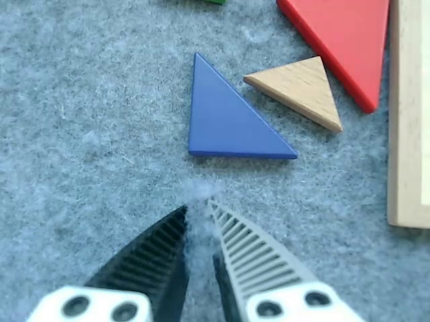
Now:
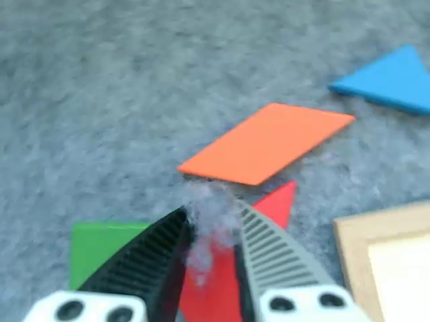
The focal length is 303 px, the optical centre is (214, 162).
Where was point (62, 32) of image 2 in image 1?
out of view
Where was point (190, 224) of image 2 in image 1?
moved
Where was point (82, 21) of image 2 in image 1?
out of view
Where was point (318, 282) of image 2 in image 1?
on the gripper
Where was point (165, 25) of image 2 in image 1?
out of view
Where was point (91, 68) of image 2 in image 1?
out of view
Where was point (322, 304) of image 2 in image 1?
on the gripper
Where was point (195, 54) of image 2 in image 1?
out of view
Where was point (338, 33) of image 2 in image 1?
out of view
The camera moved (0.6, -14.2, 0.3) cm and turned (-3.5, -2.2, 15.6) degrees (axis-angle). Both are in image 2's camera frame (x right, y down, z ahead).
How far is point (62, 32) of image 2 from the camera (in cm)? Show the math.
In image 1: out of view, so can't triangulate
Depth by eye ≈ 14.5 cm
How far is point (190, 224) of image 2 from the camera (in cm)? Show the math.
In image 1: it moved, so can't triangulate
Depth by eye ≈ 11.8 cm
